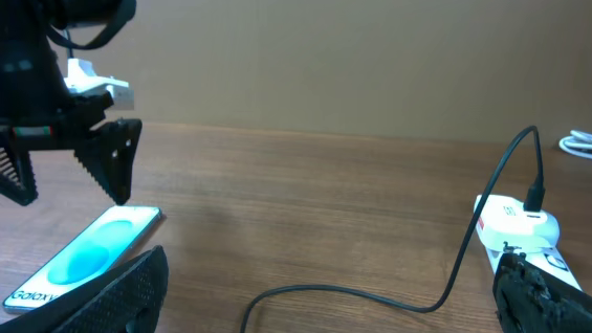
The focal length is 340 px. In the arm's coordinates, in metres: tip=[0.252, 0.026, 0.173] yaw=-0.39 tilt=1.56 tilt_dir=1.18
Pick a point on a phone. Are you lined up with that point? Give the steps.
Phone: at (96, 249)
Going straight down, the gripper lands: below the picture
Gap right in the picture ≈ -0.241 m
Gap up in the picture ≈ 0.196 m
Picture right, in the arm's axes = (cos(yaw), sin(yaw)) = (cos(-0.39), sin(-0.39)) = (0.925, -0.380)
Picture up, in the arm's axes = (-sin(yaw), cos(yaw)) = (0.380, 0.925)
Move = gap right × picture right + gap up × picture up = -0.241 × (0.925, -0.380) + 0.196 × (0.380, 0.925) = (-0.148, 0.273) m
Target = tip + move = (0.252, 0.026) + (-0.148, 0.273) = (0.104, 0.299) m
Distance to move = √((-0.148)² + 0.273²) = 0.311 m
Lined up (within 0.02 m)? 0.311 ≥ 0.02, so no
